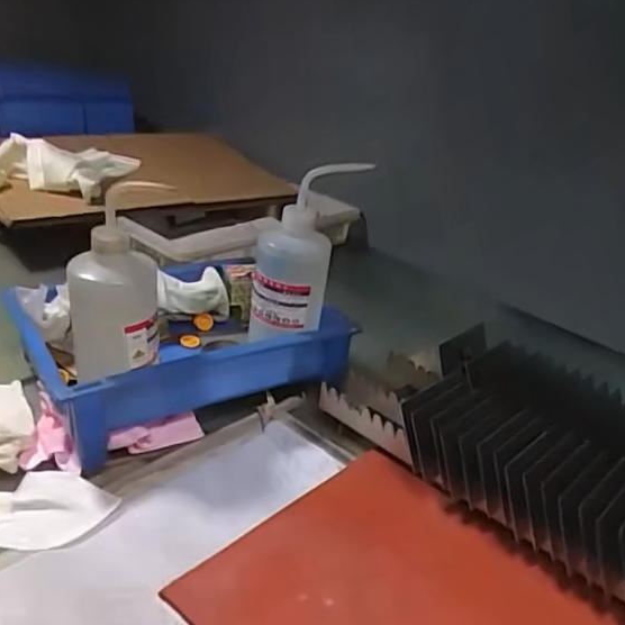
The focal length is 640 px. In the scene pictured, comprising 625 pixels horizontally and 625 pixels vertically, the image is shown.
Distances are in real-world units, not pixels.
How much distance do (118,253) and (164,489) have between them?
20.2 centimetres

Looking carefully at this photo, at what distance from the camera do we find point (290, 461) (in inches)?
23.19

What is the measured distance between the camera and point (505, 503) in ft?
1.603

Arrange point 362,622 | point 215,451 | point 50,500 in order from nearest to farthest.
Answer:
point 362,622 < point 50,500 < point 215,451

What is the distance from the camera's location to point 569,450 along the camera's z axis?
496 millimetres

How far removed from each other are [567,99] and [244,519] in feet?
1.608

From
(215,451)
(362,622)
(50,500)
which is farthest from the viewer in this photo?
(215,451)

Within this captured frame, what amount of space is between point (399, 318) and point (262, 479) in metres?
0.392

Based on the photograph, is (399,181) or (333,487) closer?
(333,487)

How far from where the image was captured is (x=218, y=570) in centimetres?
46.3

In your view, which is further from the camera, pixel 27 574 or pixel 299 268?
pixel 299 268

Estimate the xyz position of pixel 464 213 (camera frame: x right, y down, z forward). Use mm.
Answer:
(167, -109, 702)

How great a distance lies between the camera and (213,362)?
1.917ft

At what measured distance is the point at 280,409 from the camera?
2.167 ft

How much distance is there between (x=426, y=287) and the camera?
0.872 metres

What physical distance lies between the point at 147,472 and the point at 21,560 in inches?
4.96

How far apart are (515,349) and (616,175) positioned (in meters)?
0.270

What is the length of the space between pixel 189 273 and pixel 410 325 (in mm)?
332

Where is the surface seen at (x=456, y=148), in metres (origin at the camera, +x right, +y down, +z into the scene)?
(0.132, -0.149, 0.586)

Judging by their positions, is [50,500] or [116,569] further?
[50,500]

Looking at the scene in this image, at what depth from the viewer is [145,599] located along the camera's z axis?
0.437m

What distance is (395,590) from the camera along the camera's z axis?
0.455 m

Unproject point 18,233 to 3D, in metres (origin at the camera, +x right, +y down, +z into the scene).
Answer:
(-0.451, -0.121, 0.982)
